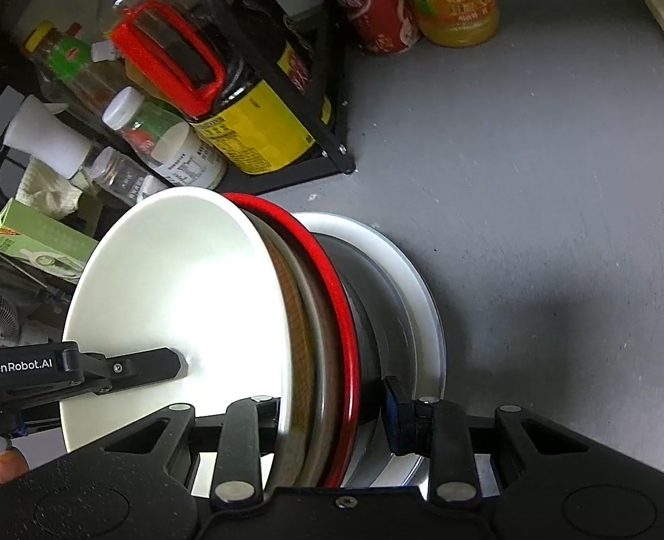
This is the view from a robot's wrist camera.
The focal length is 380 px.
which is nearer, the spot at (x=396, y=89) or the spot at (x=377, y=524)
[A] the spot at (x=396, y=89)
[B] the spot at (x=377, y=524)
B
depth check: the spot at (x=95, y=314) vs the spot at (x=132, y=498), which is farther
[A] the spot at (x=132, y=498)
[B] the spot at (x=95, y=314)
B
Estimate depth: the spot at (x=152, y=15).
[A] 117 mm
[B] 173 mm
[C] 255 mm
B
Is the spot at (x=232, y=154) located more distant from the camera compared to the spot at (x=227, y=70)?
[A] Yes
[B] No
A
In the actual world, the spot at (x=396, y=89) is how far from the spot at (x=377, y=524)?
[A] 330 mm
[B] 1486 mm
[C] 700 mm
A
